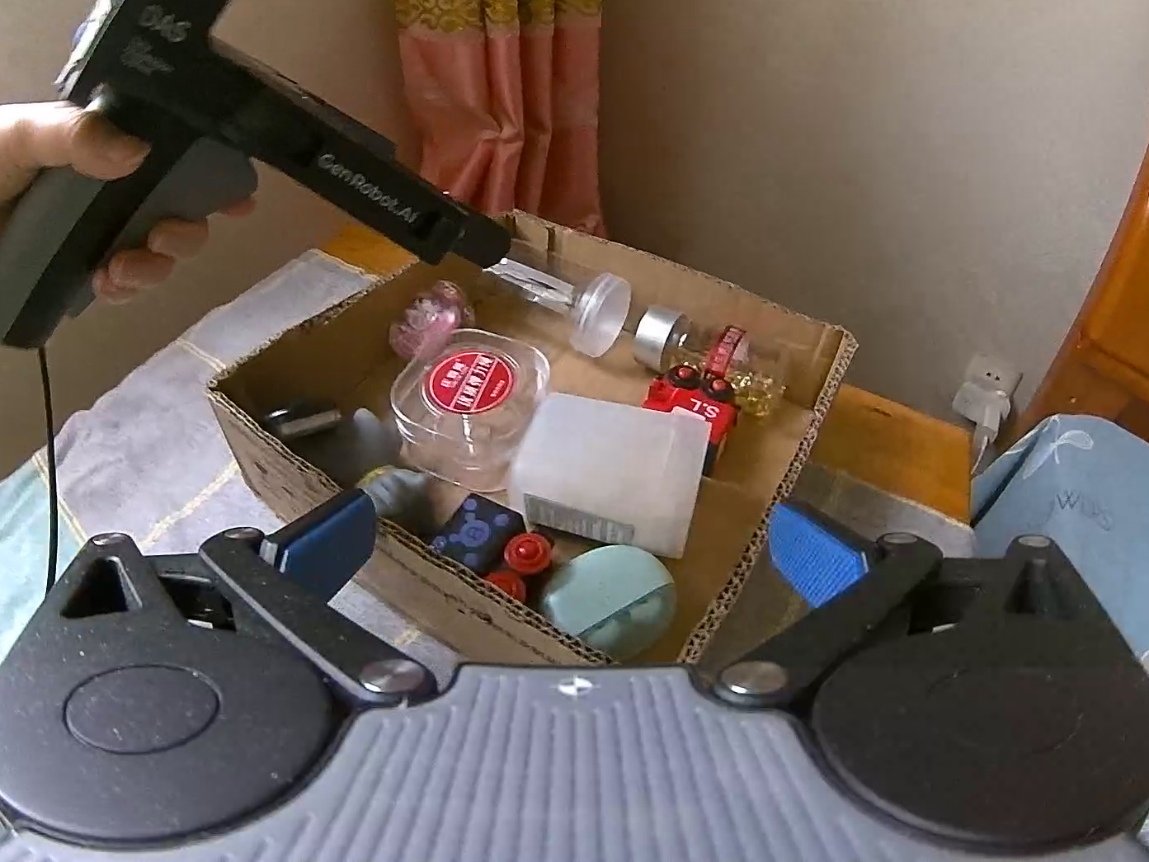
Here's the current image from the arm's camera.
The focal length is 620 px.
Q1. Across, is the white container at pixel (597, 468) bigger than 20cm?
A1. No.

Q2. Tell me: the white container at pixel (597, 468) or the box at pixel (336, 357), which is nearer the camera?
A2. The white container.

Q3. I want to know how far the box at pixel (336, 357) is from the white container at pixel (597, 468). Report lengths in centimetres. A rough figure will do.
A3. Approx. 17cm.

